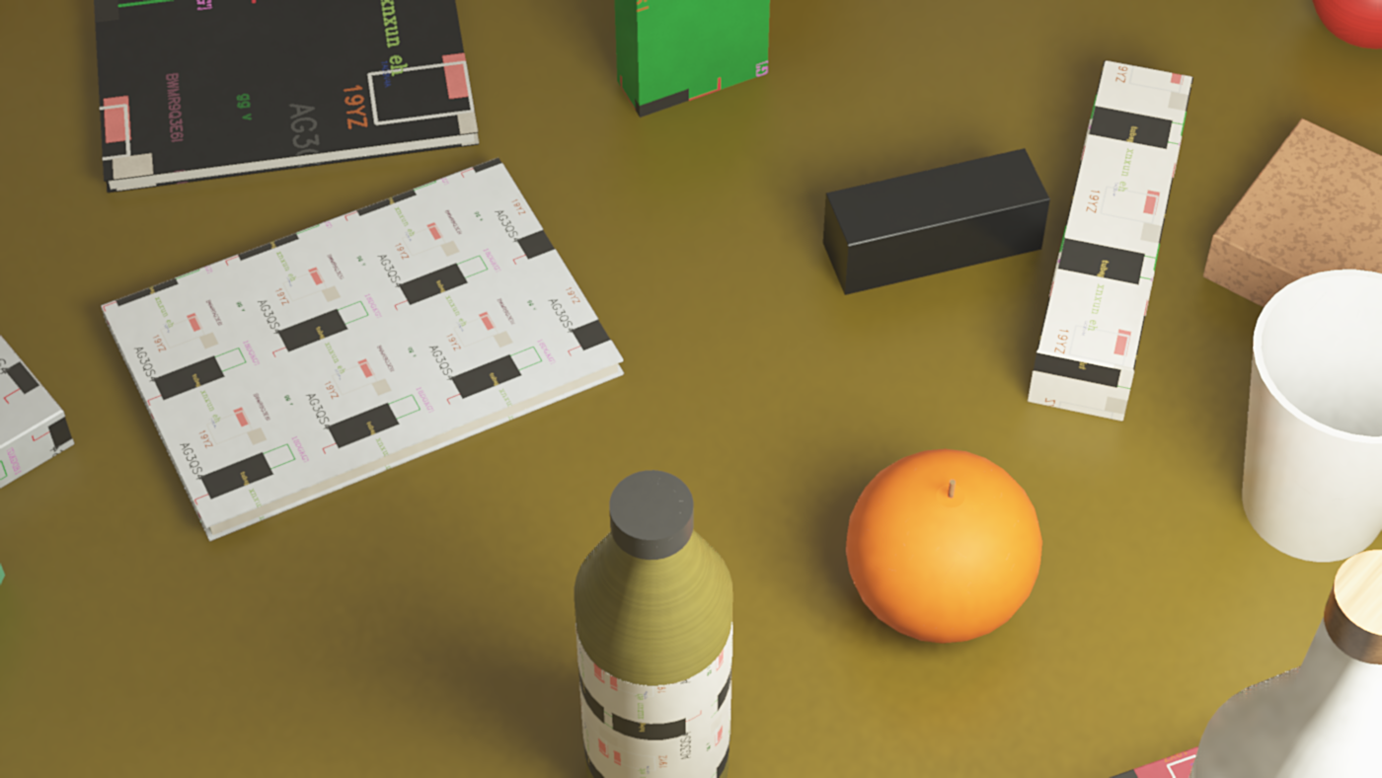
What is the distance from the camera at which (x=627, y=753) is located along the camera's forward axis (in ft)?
3.354

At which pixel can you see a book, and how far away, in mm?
[358,346], 1200 mm

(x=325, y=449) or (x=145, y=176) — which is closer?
(x=325, y=449)

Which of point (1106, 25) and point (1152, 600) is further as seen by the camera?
point (1106, 25)

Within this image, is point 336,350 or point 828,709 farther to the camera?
point 336,350

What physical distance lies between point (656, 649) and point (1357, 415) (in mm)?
373

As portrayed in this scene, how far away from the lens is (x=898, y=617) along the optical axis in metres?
1.083

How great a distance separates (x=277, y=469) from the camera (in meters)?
1.159

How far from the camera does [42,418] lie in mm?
1157

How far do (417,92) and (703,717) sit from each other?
421 mm

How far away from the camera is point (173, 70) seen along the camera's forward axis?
51.38 inches

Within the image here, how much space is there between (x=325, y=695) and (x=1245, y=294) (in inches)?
18.35

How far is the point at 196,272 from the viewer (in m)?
1.226

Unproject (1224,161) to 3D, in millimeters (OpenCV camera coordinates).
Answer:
(261, -111, 1281)

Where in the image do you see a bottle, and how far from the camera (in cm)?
(654,639), 95.6 cm

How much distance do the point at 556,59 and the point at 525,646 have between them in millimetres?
343

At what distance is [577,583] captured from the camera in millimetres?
976

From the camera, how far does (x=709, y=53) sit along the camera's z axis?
128.4cm

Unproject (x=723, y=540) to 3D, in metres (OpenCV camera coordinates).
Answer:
(0.014, 0.067, 1.150)
